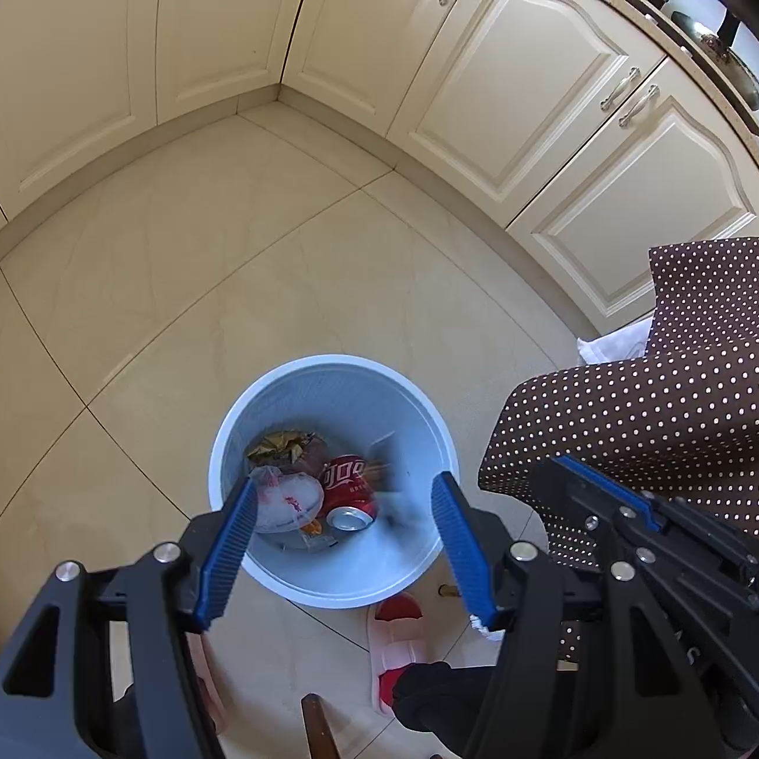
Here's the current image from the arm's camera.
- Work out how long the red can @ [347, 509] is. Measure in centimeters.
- 11.0 cm
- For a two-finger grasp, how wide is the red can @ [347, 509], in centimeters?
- 7.1 cm
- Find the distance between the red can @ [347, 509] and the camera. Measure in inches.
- 18.7 in
